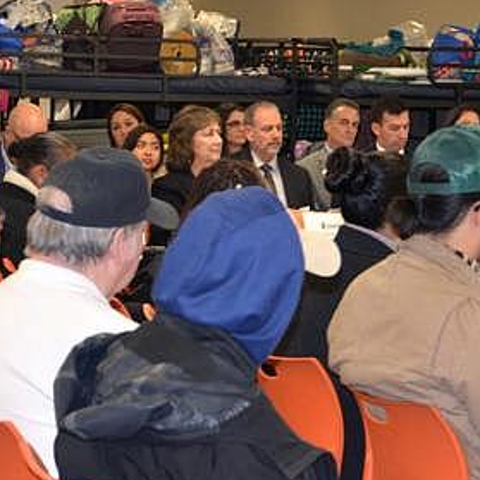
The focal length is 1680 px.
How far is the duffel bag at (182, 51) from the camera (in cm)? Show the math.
Opposite edges: (180, 31), (180, 75)
Real size ~ 25.9 cm
Apparent size = 75 - 31 = 44 px
Depth = focal length * real size / apparent size = 1680 * 25.9 / 44 = 988.9 cm
